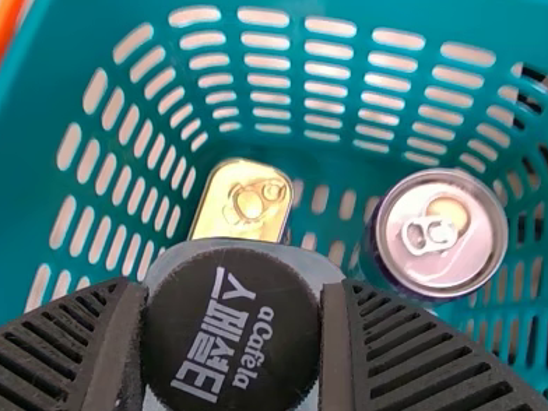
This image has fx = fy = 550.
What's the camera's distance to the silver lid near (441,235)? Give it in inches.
9 in.

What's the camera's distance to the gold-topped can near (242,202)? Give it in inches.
13 in.

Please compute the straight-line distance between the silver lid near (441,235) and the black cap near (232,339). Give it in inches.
6 in.

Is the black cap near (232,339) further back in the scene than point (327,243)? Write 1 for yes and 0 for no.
0

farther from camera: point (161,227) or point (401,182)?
Point (161,227).

